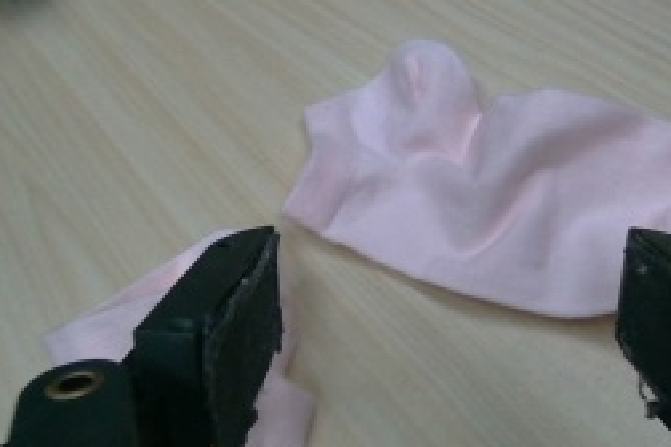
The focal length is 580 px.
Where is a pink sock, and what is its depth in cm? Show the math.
Pixel: (488, 198)
Endpoints: (492, 300), (560, 92)
Apparent size = sqrt((560 - 492)^2 + (300 - 92)^2) = 219 px
Actual size ≈ 7.3 cm
Depth = focal length * actual size / apparent size = 580 * 7.3 / 219 = 19.3 cm
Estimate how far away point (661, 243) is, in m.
0.093
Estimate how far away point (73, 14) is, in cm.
30.4
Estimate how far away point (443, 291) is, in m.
0.203
